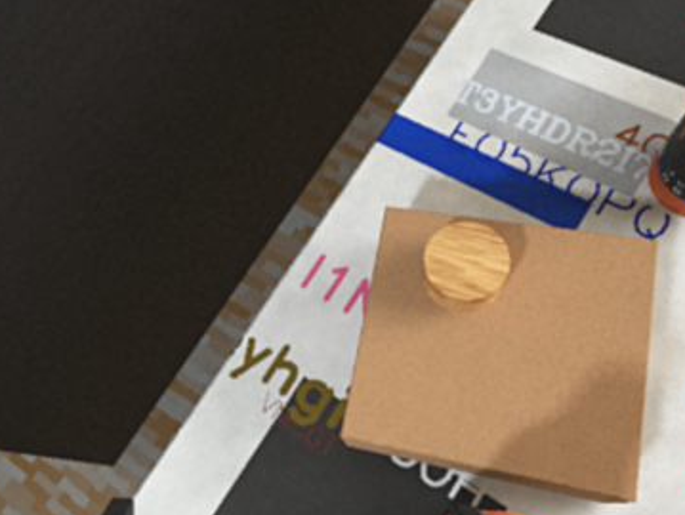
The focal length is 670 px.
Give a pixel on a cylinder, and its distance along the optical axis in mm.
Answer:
(464, 266), 314 mm

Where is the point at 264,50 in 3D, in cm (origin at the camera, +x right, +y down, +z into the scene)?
(-11.1, -28.8, 94.5)

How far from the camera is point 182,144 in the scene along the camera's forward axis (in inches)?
34.32

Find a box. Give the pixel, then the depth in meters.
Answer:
(510, 359), 0.319 meters

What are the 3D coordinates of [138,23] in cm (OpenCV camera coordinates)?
(-21.3, -24.3, 68.9)

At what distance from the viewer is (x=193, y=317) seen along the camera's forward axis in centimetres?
117.5

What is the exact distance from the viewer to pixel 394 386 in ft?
1.046

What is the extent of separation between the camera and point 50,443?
0.940m

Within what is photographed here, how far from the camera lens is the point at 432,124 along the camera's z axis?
42.4cm

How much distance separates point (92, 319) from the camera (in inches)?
34.66

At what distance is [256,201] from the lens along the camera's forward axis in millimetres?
1170

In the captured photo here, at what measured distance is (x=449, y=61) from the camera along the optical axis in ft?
1.437
